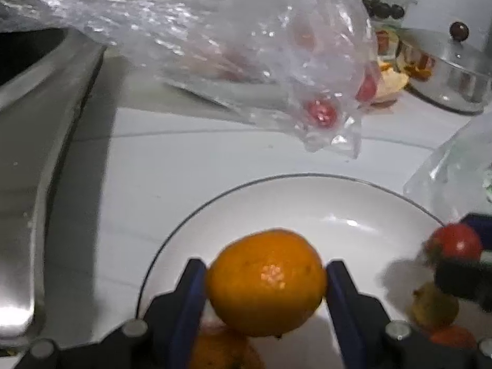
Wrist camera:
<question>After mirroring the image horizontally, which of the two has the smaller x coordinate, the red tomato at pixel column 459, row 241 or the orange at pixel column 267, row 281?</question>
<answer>the red tomato</answer>
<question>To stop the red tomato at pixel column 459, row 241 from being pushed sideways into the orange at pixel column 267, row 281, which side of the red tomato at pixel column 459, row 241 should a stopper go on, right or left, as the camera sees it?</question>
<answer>left</answer>
